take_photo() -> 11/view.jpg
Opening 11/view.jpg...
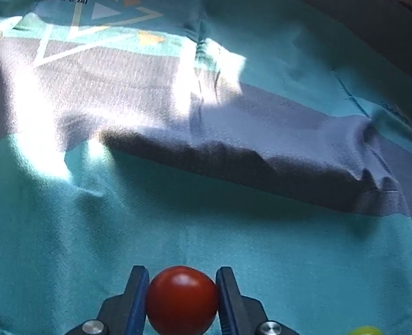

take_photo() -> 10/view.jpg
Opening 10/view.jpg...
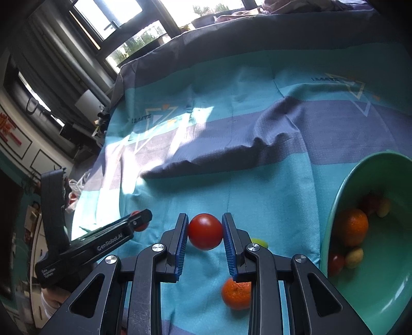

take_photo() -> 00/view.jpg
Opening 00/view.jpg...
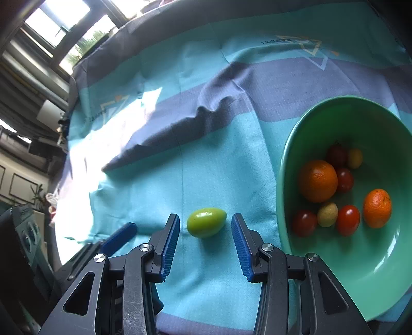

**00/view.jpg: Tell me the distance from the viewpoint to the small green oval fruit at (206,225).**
16.1 cm

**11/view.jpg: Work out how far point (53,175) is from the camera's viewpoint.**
14.3 cm

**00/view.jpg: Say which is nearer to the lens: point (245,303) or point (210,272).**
Point (245,303)

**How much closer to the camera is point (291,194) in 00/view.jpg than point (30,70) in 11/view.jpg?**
8.7 cm

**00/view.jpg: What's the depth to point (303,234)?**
12.8 cm

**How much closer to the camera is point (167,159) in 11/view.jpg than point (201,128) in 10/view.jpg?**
15.9 cm

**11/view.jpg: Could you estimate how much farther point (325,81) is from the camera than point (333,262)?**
18.2 cm

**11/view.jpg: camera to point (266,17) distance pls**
39.2 cm

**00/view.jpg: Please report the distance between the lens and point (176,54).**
34.1 cm

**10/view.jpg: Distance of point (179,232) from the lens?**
9.4 cm

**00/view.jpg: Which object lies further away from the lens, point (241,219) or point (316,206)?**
Point (316,206)

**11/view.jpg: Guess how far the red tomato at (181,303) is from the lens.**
9.6 cm

